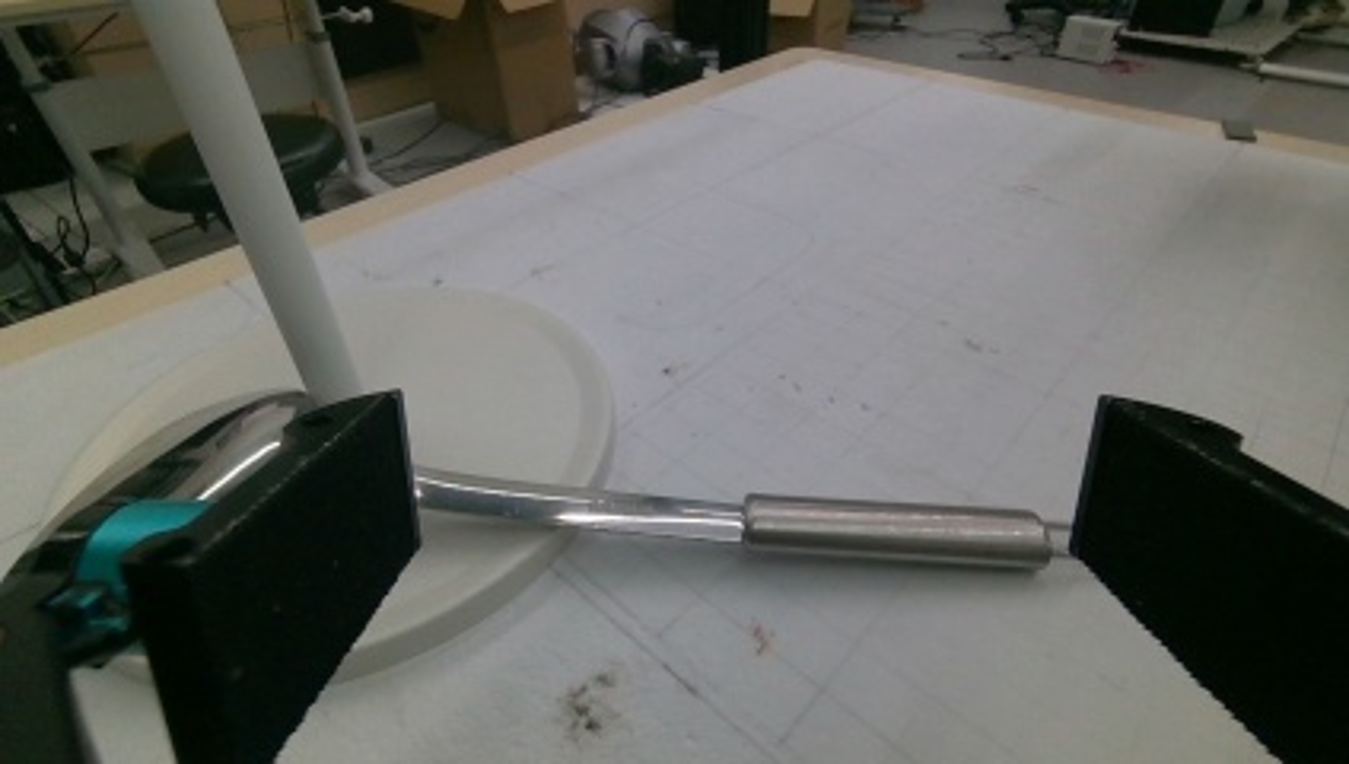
The width of the handle near [851, 530] is 1.8cm.
